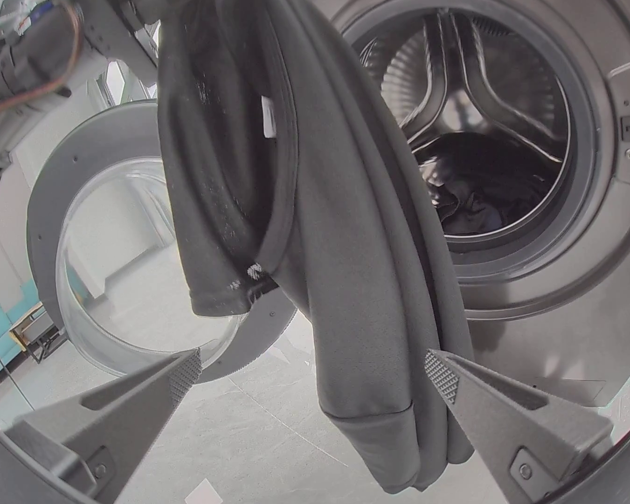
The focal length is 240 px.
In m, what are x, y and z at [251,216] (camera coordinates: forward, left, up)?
(0.131, 0.036, 0.020)

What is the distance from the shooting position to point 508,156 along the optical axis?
1.136ft

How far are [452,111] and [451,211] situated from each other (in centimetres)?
21.2

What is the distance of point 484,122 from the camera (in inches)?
14.10

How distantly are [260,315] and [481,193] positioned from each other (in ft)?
1.330

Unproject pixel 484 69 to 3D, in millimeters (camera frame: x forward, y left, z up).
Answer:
(301, -304, 312)

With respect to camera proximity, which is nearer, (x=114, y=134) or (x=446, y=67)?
(x=114, y=134)

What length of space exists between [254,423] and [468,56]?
0.907m

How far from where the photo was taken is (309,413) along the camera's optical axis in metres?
0.508

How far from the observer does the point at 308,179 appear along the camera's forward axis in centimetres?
11.6

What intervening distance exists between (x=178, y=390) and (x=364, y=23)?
302 millimetres

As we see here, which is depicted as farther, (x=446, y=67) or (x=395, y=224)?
(x=446, y=67)

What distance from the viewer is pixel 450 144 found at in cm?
42.5

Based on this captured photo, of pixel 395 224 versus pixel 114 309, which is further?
pixel 114 309

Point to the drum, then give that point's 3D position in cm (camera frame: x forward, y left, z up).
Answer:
[503, 58], at (27.2, -33.1, 32.2)

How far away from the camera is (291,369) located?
0.644 m

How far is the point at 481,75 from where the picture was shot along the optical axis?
0.309 metres

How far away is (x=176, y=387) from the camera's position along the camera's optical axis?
81 mm
